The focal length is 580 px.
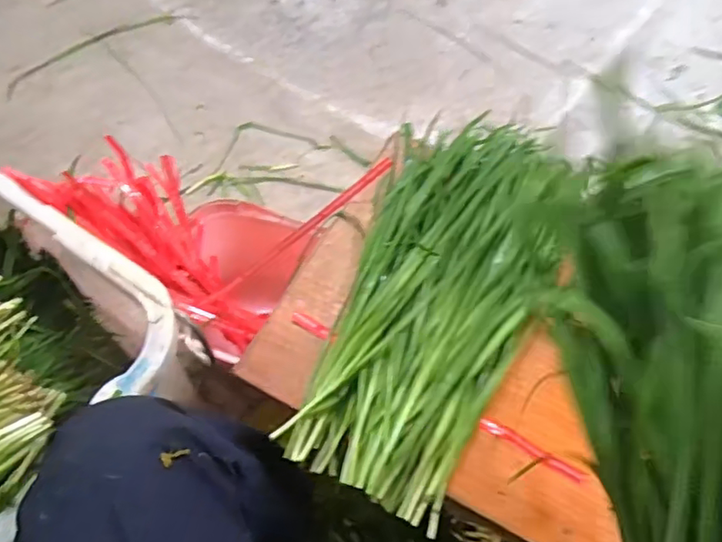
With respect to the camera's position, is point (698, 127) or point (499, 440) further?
point (698, 127)

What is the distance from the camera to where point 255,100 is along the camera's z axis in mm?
1143

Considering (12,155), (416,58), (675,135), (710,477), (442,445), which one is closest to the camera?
(710,477)

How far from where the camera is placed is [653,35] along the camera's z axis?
124.7cm

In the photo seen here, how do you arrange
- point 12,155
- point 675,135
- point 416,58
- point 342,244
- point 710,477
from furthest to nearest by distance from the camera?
point 416,58
point 675,135
point 12,155
point 342,244
point 710,477

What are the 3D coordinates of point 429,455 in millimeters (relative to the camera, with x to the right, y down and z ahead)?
(61, 164, 521)

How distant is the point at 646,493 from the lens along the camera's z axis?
0.953 ft

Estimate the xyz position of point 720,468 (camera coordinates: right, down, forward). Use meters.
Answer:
(0.168, 0.093, 0.277)

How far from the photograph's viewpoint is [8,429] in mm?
539

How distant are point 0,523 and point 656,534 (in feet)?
1.525

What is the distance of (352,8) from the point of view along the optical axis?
1.301m

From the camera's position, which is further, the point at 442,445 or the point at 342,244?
the point at 342,244

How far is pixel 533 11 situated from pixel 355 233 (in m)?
0.964

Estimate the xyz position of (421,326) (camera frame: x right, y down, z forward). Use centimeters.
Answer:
(5.8, 5.4, 56.2)

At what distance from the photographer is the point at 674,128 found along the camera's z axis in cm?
111.6

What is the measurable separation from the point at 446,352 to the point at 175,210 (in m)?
0.403

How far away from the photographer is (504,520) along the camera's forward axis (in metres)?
0.509

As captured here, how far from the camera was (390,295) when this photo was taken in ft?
1.902

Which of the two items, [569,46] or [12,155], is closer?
[12,155]

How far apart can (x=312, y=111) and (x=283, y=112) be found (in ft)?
0.200

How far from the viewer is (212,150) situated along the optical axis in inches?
43.57

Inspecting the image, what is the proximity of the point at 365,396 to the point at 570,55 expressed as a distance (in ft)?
3.361

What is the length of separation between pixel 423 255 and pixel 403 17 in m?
0.858
